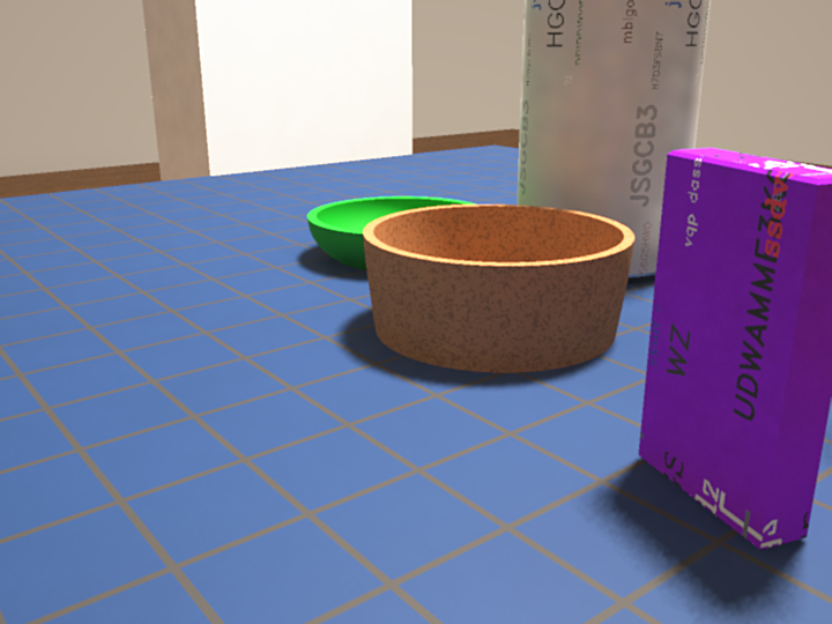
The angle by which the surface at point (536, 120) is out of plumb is 0 degrees.
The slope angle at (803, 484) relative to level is 90 degrees.
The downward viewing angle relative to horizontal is 19 degrees.
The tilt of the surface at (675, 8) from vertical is 0 degrees.
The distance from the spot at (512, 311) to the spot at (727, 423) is 7.6 centimeters.
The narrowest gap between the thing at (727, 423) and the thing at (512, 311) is 4.8 centimeters.
